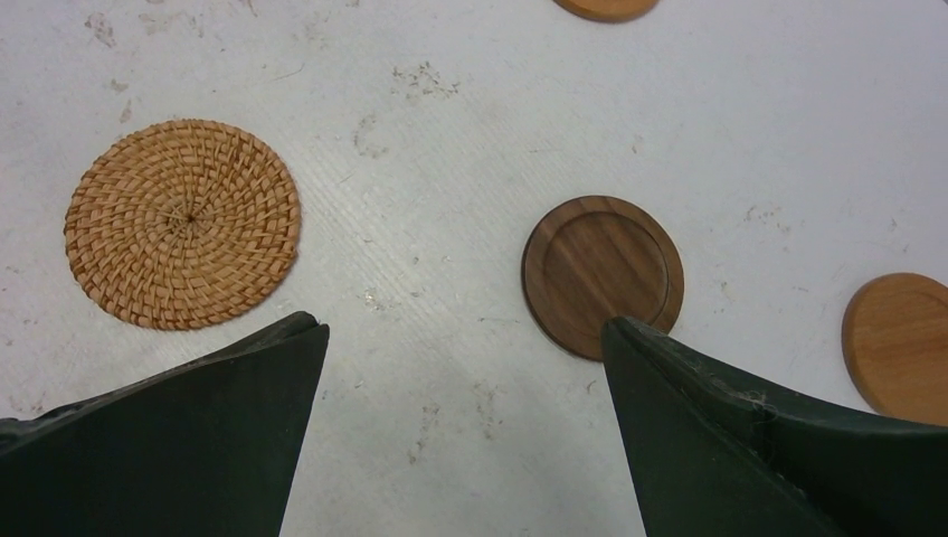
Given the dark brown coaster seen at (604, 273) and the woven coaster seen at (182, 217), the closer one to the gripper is the dark brown coaster.
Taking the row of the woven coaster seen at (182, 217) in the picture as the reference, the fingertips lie below it.
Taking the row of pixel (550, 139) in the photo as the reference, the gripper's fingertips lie below it.
